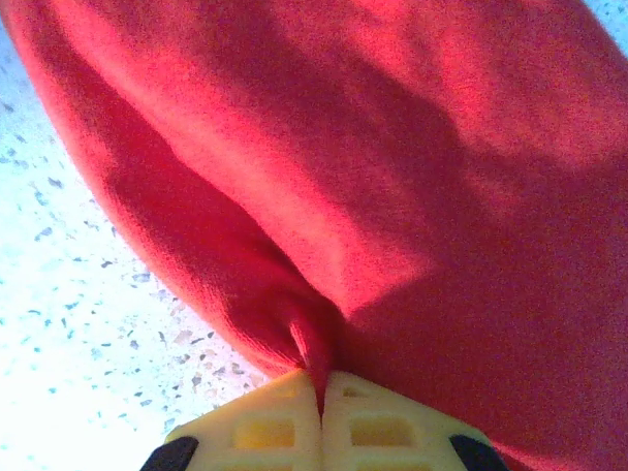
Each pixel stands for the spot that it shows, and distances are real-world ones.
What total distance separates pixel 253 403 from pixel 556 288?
0.097m

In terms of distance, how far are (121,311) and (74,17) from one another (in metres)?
0.074

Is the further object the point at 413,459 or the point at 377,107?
the point at 377,107

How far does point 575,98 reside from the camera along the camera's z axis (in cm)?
12.0

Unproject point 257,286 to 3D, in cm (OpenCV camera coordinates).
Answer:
(-1.4, 1.2, 9.8)

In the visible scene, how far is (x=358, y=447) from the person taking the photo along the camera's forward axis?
60mm

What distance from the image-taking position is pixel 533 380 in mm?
119

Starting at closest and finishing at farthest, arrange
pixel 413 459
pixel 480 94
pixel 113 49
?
pixel 413 459 < pixel 113 49 < pixel 480 94

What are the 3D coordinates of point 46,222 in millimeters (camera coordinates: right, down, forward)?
(-71, -3, 107)

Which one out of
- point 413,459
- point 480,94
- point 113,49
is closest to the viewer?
point 413,459

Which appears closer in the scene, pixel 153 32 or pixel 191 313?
pixel 153 32

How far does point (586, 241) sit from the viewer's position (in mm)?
123

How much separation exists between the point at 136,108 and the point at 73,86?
0.014m

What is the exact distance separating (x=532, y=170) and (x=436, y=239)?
3.8 cm

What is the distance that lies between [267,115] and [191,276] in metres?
0.043

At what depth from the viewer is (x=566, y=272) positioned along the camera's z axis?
0.398ft

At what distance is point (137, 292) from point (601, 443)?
149mm

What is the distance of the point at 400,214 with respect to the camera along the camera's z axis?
0.107 meters

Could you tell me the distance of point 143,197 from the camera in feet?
0.310

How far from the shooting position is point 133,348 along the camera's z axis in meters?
0.114

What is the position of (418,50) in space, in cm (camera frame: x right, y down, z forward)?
(2.9, -5.2, 11.2)

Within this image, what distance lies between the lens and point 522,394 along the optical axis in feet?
0.389

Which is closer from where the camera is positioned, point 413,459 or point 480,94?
point 413,459
